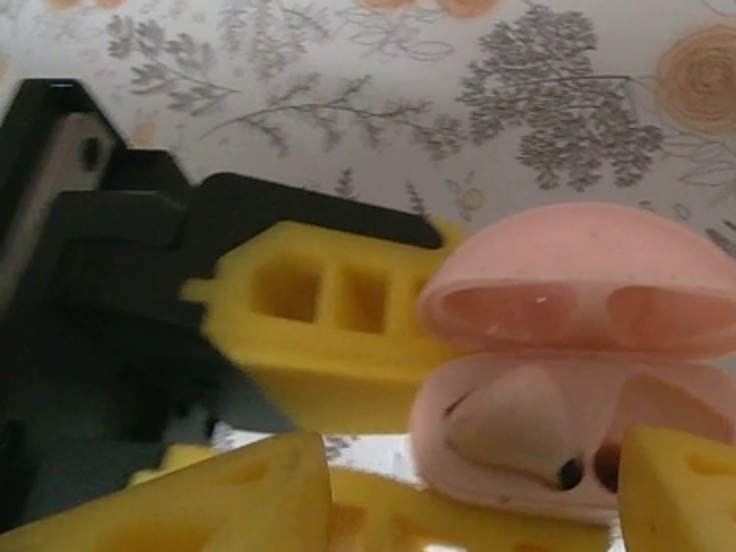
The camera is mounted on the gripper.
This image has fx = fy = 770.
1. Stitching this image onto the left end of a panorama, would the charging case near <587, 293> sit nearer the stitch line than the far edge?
yes
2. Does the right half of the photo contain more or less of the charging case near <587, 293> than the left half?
more
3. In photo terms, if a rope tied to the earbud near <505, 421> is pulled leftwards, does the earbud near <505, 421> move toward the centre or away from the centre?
toward the centre
